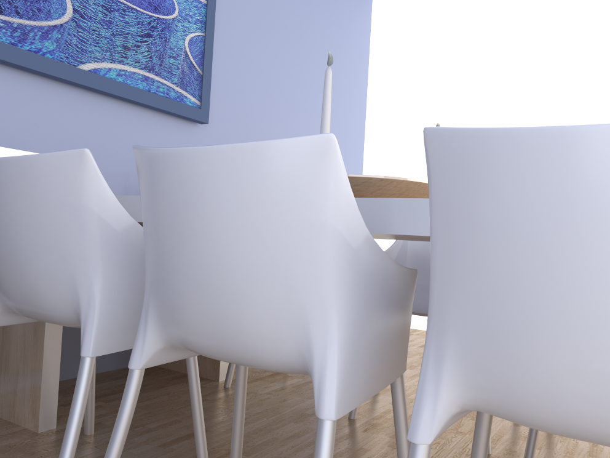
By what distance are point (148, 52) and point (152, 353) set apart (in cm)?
178

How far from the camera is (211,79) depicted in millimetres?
2901

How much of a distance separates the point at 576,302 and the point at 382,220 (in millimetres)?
453

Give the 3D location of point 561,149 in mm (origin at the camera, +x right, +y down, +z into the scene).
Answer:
(276, -85, 587)

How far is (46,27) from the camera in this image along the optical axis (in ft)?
6.68

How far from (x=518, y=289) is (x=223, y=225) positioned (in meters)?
0.44

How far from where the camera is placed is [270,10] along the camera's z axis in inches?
131

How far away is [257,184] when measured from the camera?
0.83 metres

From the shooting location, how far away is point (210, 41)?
278cm

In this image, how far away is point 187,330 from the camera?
3.16 ft

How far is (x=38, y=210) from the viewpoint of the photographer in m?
1.14

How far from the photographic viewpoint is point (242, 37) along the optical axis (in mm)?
3104

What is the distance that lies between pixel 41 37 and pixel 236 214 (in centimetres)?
161

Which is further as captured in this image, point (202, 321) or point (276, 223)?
point (202, 321)

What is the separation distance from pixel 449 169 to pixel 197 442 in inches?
41.3

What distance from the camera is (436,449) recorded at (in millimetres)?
1711

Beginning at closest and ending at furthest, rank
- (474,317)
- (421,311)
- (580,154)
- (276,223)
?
(580,154) < (474,317) < (276,223) < (421,311)

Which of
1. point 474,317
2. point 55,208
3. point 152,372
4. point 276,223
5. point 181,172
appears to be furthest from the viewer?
point 152,372

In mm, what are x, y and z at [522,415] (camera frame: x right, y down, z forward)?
(274, 234, 686)

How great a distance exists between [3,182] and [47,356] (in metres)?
0.71

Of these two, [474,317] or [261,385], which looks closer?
[474,317]

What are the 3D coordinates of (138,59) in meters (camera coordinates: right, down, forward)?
(-0.73, -0.75, 2.40)

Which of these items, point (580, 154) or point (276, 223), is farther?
point (276, 223)
